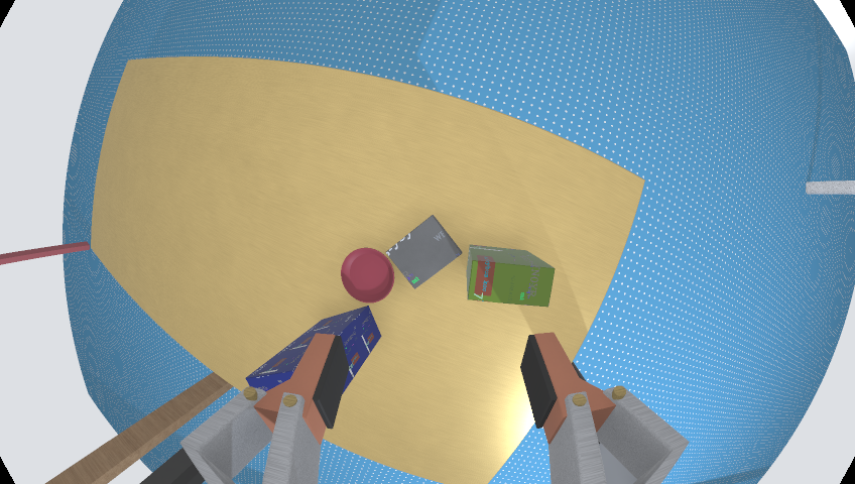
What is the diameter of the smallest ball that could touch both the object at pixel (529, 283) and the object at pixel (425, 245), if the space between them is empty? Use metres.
0.01
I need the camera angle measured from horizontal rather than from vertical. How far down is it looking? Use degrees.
81
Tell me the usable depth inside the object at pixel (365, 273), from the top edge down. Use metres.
0.01
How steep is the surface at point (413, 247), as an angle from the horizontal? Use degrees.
0
